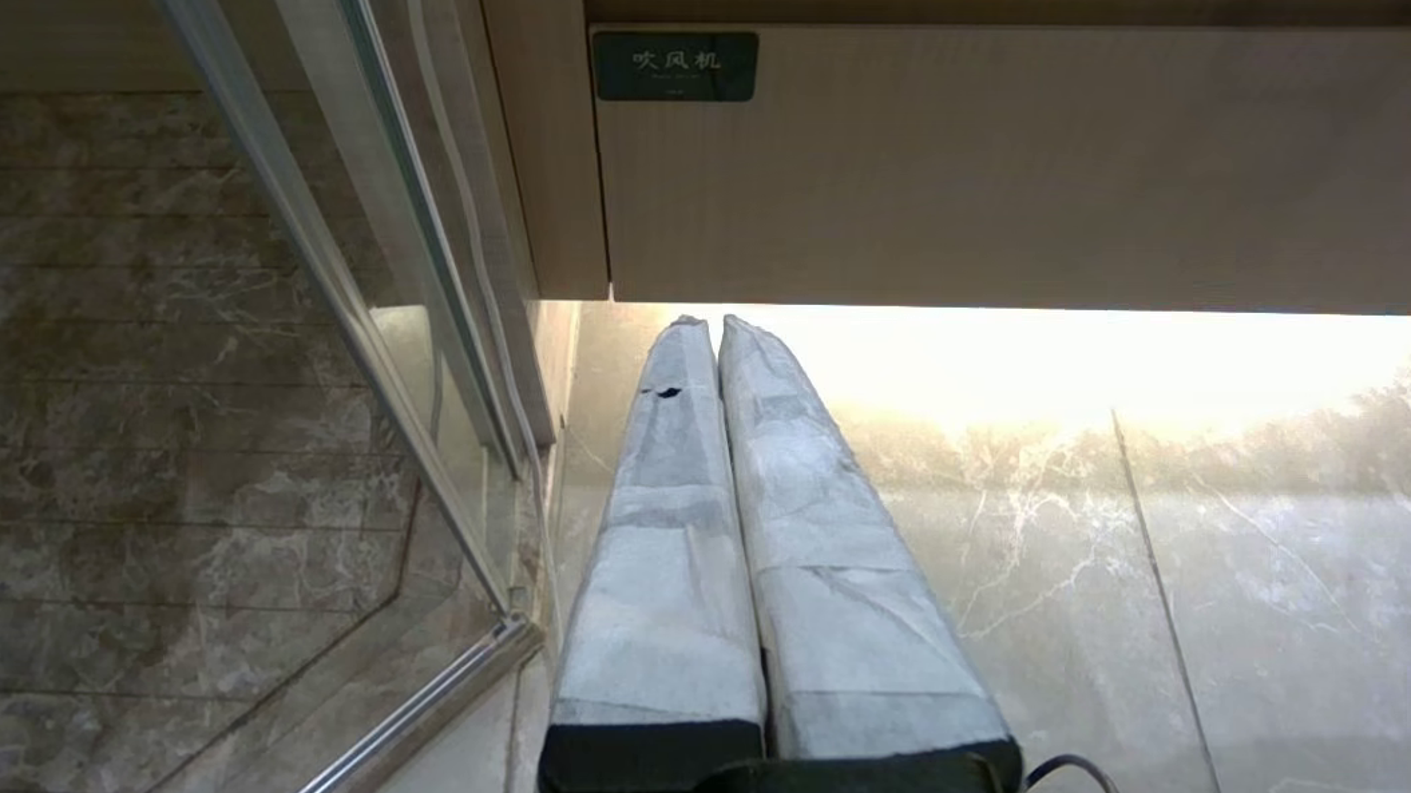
Prompt: How long does the tag measure from end to end? Roughly is fine. Write numbers in words.
Response: ten centimetres

Prompt: Let's figure out how wide the tag is. Roughly is fine. Write numbers in words.
Response: four centimetres

